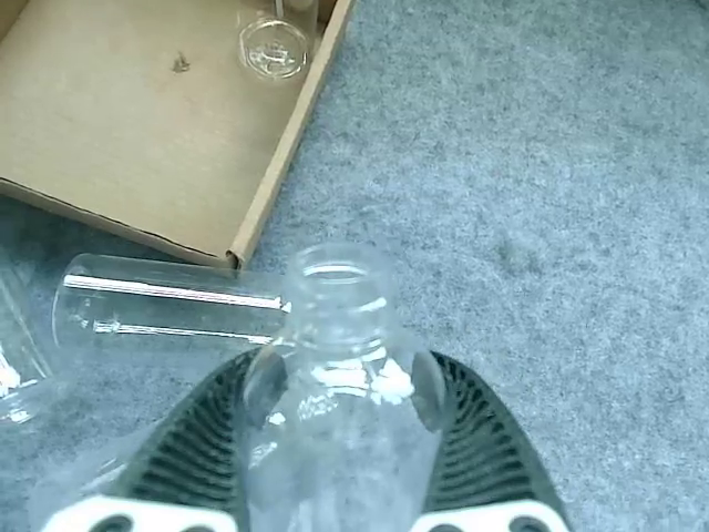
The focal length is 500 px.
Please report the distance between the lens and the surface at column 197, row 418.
9.3 cm
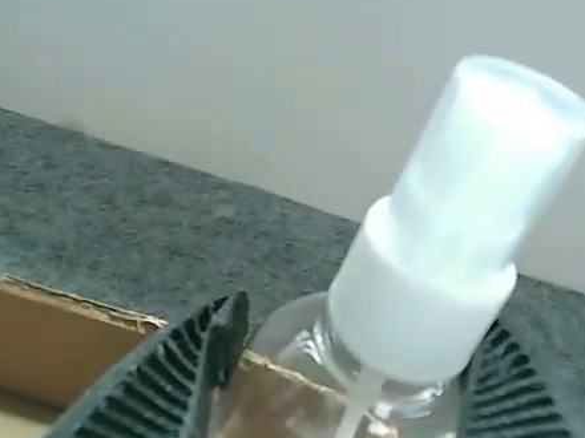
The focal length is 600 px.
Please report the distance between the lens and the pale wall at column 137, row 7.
28.2 cm
